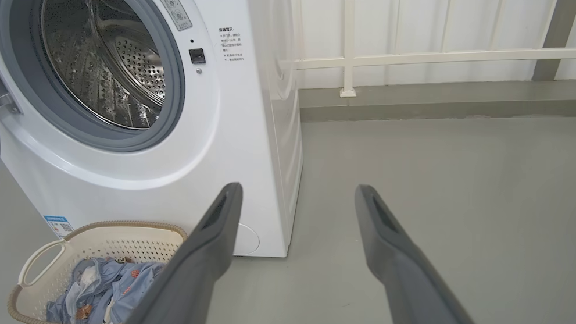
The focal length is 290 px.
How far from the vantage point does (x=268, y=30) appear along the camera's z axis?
468 mm

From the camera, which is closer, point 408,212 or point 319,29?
point 408,212

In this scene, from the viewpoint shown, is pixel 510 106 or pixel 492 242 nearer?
pixel 492 242

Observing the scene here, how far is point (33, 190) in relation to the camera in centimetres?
63.2

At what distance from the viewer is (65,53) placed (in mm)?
566

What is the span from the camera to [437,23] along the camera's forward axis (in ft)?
3.797

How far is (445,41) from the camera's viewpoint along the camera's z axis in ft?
3.776

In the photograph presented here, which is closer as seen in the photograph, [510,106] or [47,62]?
[47,62]

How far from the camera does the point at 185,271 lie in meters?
0.070

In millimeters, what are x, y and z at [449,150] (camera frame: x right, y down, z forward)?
(546, -40, 979)

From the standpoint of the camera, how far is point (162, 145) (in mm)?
540

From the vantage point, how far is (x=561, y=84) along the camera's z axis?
1.205 m

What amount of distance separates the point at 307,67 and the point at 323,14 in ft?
0.744

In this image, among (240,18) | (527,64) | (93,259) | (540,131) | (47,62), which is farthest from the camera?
(527,64)

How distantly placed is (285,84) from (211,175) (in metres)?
0.254

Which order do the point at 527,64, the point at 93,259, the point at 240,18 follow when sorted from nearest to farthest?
the point at 240,18, the point at 93,259, the point at 527,64

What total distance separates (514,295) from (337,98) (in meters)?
0.931

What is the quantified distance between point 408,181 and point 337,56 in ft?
2.199

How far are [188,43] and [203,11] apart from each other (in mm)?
61

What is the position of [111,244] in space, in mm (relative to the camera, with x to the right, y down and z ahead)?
(-388, 180, 648)

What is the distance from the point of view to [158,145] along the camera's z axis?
54.2 cm

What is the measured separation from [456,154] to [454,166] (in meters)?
0.079

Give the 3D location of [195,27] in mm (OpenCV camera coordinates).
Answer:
(-132, -193, 405)
